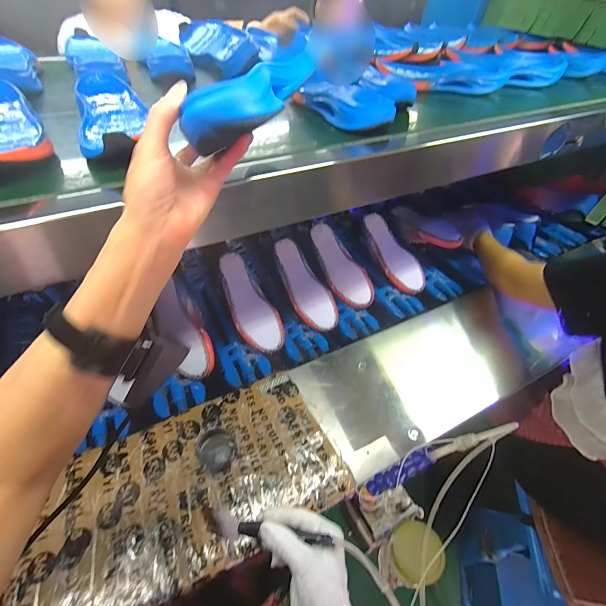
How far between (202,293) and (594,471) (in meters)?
0.896

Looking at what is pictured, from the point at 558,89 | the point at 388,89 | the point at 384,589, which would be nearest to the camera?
the point at 384,589

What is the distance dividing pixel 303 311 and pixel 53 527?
1.771ft

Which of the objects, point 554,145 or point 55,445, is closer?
point 55,445

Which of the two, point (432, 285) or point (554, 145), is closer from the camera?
point (554, 145)

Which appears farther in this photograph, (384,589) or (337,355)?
(337,355)

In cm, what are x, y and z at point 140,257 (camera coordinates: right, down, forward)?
(-13.4, -3.7, 27.1)

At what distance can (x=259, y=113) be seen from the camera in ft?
0.901

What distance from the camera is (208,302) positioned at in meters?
0.814

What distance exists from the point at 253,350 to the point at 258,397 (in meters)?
0.134

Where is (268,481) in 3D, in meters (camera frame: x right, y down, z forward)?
(-0.054, 0.276, 0.512)

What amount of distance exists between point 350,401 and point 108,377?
43.6 centimetres

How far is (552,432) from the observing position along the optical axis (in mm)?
669

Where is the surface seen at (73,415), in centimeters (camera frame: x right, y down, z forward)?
(-18.9, 9.2, 27.2)

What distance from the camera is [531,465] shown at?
0.755 meters

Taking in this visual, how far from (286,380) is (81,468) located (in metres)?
0.352

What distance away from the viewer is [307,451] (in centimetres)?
54.3

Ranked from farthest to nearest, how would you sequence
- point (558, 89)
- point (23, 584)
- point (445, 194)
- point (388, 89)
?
point (445, 194) → point (558, 89) → point (388, 89) → point (23, 584)

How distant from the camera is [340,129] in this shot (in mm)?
521

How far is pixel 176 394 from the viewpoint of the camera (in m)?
0.632

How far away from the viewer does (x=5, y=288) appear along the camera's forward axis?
346mm

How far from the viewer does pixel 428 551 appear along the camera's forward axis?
476 mm

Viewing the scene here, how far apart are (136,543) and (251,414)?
0.759 feet
